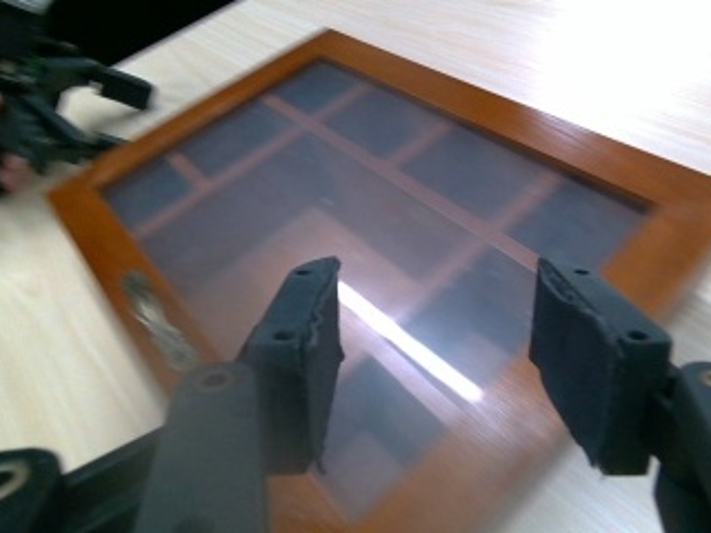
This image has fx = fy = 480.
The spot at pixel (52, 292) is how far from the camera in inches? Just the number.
12.2
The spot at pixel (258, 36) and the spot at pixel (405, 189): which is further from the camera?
spot at pixel (258, 36)
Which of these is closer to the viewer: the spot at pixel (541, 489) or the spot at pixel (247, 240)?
spot at pixel (541, 489)
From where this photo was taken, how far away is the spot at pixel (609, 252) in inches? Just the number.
6.9
